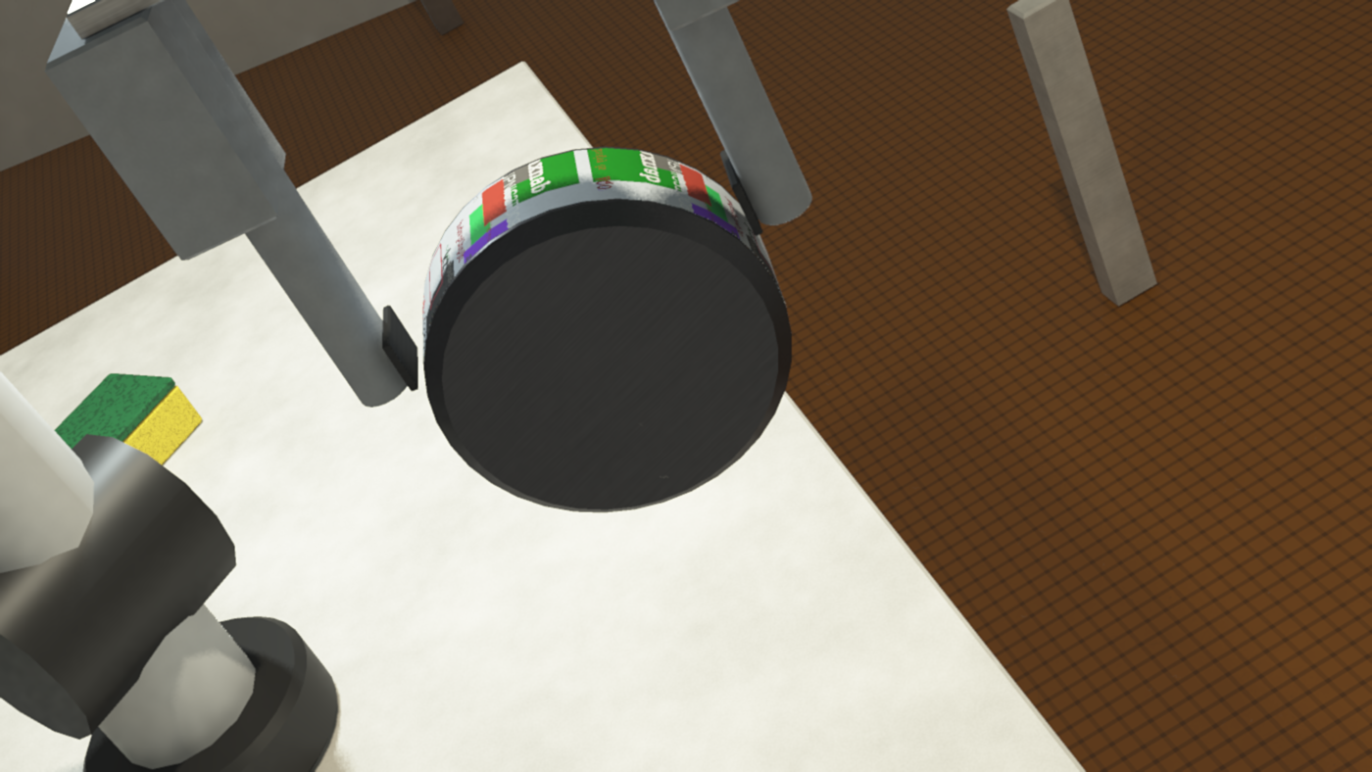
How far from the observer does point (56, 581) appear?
0.697 meters

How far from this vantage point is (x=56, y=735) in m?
0.877

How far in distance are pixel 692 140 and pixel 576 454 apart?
2800 mm

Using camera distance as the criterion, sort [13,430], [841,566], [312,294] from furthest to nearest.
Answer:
[841,566] > [13,430] > [312,294]

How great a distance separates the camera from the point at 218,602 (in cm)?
90.9

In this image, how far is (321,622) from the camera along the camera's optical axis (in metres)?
0.859

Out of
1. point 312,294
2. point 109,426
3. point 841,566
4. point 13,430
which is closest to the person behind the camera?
point 312,294

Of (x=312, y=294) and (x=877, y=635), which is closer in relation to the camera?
(x=312, y=294)

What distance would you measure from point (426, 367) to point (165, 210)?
67 mm

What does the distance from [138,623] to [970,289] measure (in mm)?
1894

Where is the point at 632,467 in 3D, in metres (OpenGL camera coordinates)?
(-0.013, -0.019, -0.412)

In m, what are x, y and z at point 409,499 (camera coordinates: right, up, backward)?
(-0.145, -0.059, -0.910)

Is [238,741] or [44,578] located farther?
[238,741]

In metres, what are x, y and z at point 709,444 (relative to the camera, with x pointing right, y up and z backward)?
(0.005, -0.014, -0.411)

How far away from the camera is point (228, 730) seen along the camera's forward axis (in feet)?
2.512

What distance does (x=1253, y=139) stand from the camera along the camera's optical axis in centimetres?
248.5

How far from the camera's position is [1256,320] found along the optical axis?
2.195 metres

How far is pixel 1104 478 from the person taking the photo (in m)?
2.092

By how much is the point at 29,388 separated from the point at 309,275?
89.9cm

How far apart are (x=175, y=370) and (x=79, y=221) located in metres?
3.179

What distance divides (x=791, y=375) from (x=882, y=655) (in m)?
1.817

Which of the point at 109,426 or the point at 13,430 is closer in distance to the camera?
the point at 13,430

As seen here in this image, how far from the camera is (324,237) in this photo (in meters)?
0.389
